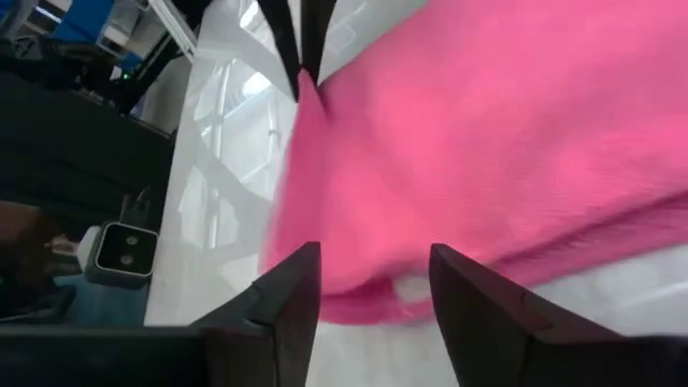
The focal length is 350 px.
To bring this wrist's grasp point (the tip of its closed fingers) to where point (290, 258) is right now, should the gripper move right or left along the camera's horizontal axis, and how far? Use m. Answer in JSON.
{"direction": "left", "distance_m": 0.025}

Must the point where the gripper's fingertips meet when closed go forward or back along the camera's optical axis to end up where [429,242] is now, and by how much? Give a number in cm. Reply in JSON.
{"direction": "forward", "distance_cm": 2.8}

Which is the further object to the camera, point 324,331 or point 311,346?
point 324,331

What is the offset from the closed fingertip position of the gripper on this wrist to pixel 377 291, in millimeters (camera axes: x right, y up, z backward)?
(3, -23, -39)

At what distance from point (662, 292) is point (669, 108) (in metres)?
0.053

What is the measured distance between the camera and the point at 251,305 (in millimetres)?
65

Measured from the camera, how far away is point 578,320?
2.44 inches

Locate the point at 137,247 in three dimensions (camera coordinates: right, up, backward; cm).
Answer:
(-18.4, -4.7, -30.4)

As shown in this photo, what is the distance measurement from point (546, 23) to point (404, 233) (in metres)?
0.100

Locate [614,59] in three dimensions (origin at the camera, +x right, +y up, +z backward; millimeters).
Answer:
(89, 45, -114)

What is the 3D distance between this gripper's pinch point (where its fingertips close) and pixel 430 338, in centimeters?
4.4

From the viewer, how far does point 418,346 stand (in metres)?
0.128

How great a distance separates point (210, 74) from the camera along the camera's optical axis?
0.411 meters

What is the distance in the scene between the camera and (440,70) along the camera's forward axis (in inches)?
6.49

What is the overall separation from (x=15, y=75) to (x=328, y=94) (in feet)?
1.948

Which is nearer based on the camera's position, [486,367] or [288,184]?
[486,367]

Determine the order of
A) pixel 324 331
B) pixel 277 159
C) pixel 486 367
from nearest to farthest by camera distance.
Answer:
pixel 486 367 → pixel 324 331 → pixel 277 159

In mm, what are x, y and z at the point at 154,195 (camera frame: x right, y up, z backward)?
(-198, -1, -357)

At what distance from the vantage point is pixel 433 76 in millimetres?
166

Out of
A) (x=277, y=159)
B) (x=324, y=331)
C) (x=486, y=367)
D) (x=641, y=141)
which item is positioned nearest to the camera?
(x=486, y=367)

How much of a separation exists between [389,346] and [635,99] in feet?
0.390

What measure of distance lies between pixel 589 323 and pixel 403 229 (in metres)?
0.088

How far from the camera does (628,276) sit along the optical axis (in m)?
0.097

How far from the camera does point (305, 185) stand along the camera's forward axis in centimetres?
19.1

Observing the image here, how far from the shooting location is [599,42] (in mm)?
120

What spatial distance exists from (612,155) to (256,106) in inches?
10.17
